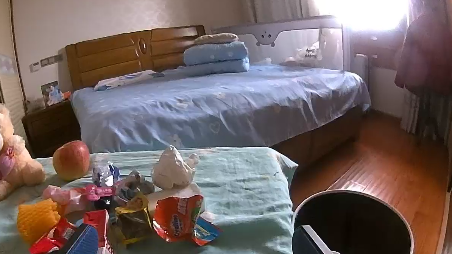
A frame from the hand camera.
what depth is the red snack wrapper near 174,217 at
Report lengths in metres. About 0.262 metres.
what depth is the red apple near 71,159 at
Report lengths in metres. About 0.450 metres.
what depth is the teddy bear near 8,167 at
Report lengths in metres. About 0.420 metres.
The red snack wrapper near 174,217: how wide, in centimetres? roughly 4.9 centimetres
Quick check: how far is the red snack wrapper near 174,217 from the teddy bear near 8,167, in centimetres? They're about 44.0 centimetres apart.
